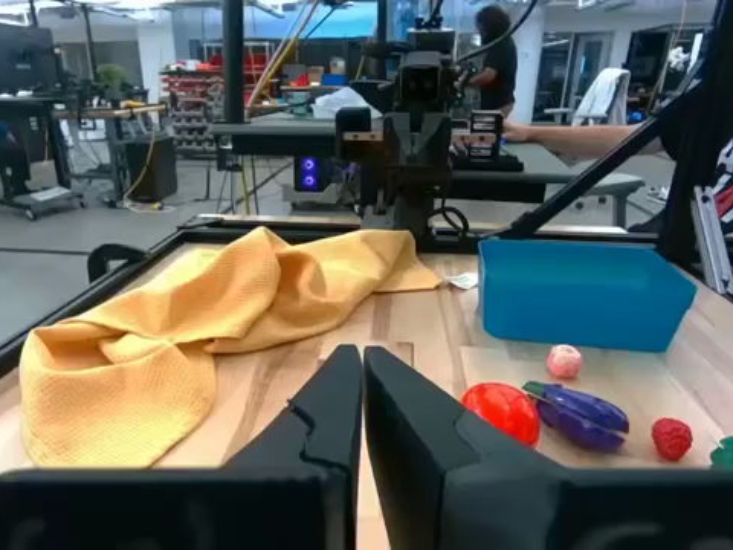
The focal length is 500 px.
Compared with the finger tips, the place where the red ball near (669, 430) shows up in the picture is lower.
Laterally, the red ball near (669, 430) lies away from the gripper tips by 22.9 centimetres to the right.
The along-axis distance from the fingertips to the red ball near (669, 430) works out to 18.2 centimetres.
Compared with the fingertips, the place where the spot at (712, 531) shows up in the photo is lower.
